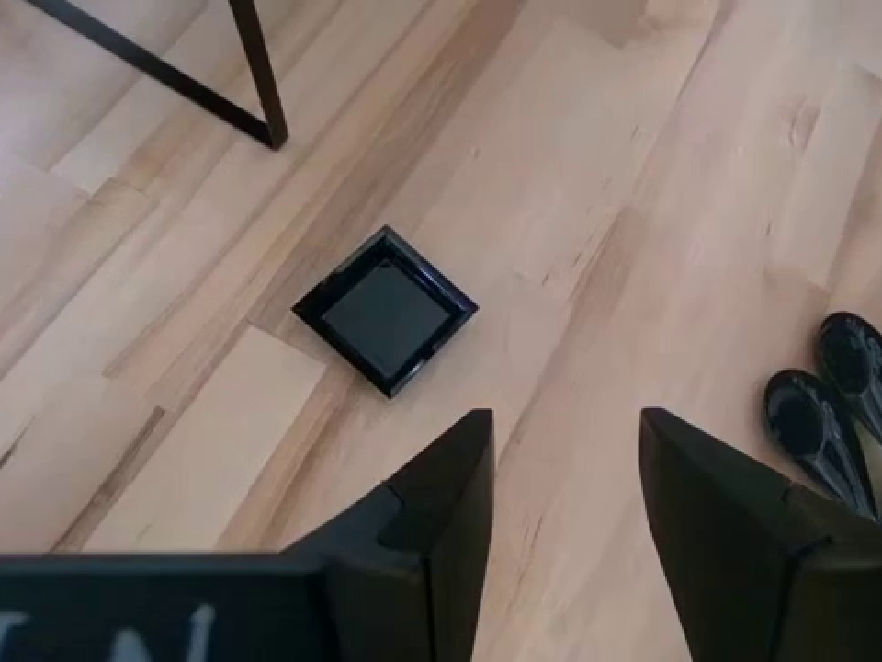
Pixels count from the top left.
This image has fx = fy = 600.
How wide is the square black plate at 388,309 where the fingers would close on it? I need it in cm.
Approx. 6.1 cm
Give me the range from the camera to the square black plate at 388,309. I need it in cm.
Approx. 29.0 cm
